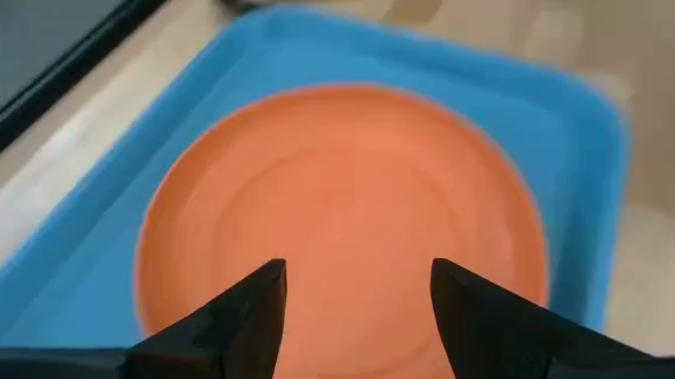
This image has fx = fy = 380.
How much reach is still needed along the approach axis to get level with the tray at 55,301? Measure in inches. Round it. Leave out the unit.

5

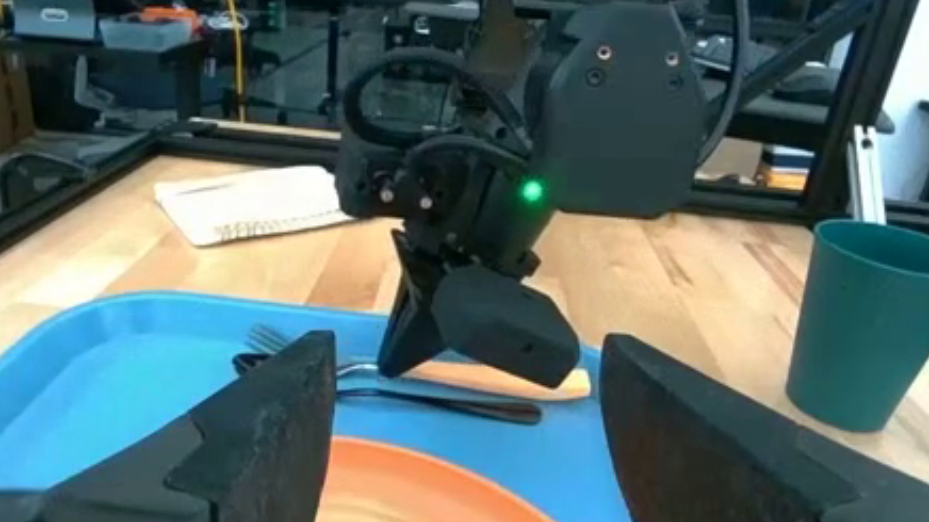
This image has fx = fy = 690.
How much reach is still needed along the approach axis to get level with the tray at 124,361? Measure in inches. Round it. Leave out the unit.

10

